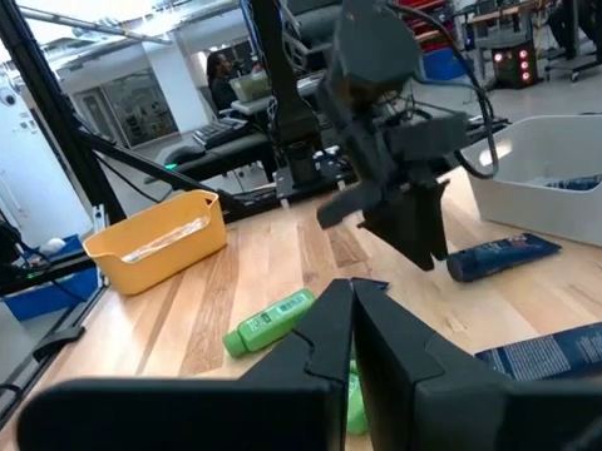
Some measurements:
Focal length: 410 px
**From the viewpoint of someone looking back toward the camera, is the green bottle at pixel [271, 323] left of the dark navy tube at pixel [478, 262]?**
no

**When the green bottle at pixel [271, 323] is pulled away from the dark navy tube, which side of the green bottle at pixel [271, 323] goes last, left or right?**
right

